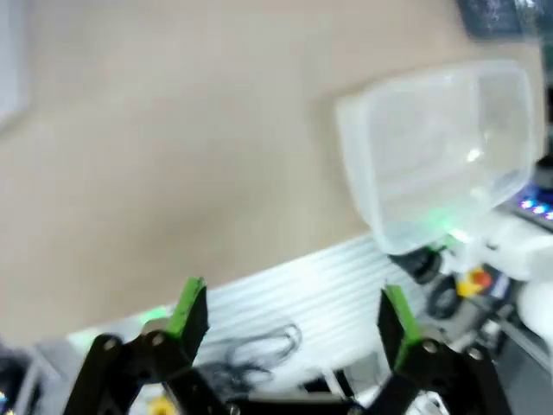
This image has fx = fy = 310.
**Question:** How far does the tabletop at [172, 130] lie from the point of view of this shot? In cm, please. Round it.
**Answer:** 34

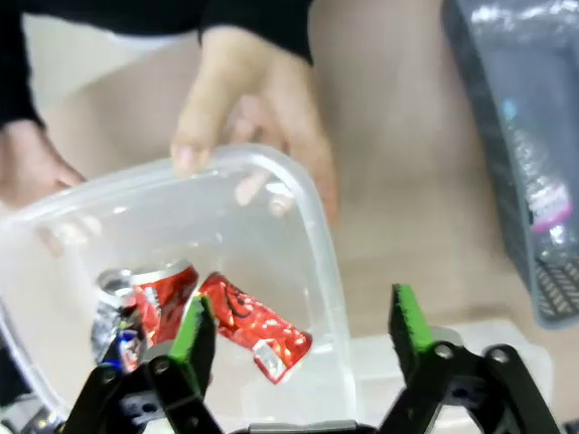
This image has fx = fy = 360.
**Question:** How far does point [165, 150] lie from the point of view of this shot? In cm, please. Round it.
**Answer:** 42

